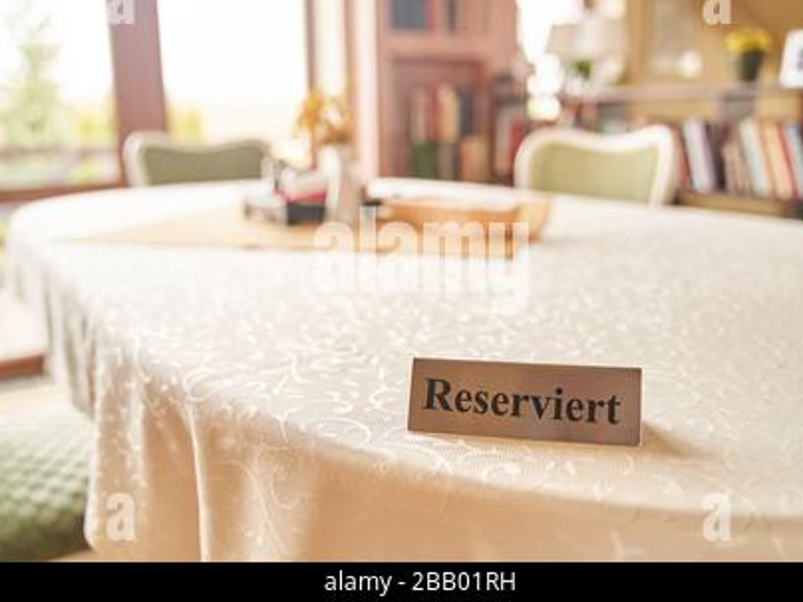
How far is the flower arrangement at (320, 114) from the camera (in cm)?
150.0
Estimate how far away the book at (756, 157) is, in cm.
269.1
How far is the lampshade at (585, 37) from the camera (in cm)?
372.3
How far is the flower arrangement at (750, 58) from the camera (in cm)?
279.5
